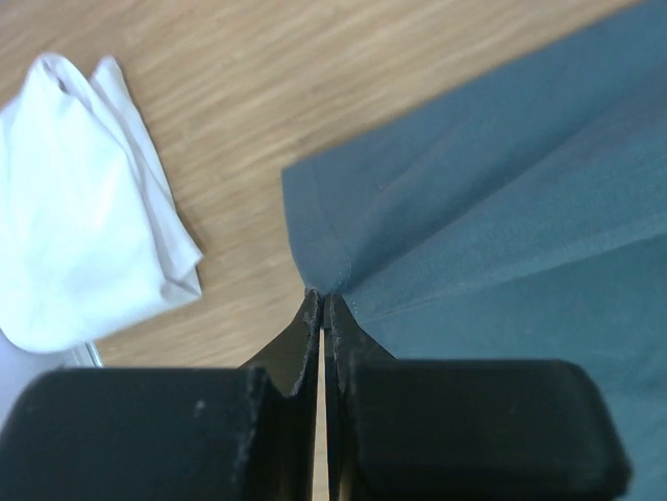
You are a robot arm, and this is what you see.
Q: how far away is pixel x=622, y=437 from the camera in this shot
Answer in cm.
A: 25.1 centimeters.
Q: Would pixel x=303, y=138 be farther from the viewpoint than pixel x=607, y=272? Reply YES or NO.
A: YES.
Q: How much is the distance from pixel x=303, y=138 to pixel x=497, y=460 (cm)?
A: 27.1 centimeters.
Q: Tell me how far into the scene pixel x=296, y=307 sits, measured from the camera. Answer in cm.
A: 29.7 centimeters.
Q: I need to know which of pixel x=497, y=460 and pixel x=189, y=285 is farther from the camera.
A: Pixel x=189, y=285.
